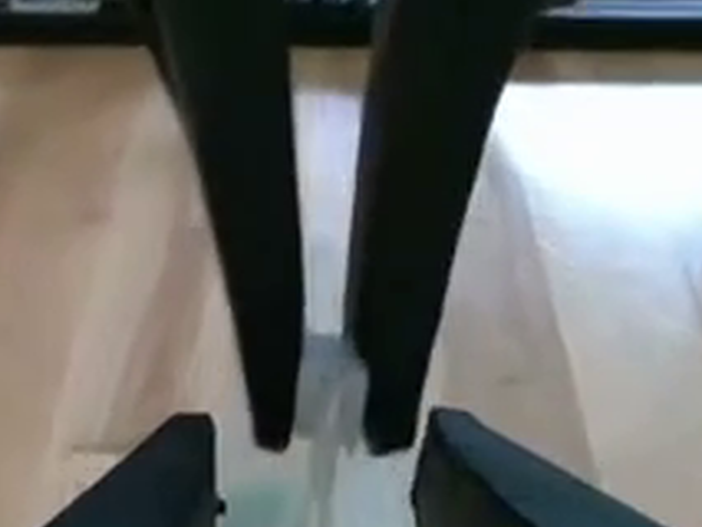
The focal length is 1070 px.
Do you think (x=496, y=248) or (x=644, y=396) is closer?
(x=644, y=396)

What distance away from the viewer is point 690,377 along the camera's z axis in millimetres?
388

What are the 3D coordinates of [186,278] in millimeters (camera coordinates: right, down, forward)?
(-67, 6, 419)

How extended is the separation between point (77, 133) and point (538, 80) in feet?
0.770

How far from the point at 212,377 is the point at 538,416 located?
0.365 ft

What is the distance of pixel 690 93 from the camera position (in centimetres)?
55.6

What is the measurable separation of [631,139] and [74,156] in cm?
25.9

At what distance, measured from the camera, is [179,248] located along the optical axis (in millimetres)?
435

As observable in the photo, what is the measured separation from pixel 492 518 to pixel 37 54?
0.544 m

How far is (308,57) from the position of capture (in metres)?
0.578

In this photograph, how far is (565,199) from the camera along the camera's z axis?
0.476m

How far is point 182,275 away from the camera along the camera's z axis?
42.1cm

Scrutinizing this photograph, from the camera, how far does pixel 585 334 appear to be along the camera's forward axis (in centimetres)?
40.5

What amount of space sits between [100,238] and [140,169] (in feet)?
0.184

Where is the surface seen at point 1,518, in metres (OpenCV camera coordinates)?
(-0.108, 0.079, 0.316)

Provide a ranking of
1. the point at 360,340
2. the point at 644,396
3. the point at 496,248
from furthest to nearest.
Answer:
1. the point at 496,248
2. the point at 644,396
3. the point at 360,340

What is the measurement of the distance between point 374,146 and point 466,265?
0.304 meters

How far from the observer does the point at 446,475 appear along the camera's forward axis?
9.2cm

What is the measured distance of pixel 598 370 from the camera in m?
0.388

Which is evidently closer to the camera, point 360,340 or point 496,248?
point 360,340

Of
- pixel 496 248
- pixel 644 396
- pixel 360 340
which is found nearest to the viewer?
pixel 360 340

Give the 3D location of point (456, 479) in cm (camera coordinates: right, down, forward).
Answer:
(0.8, 1.8, 8.9)
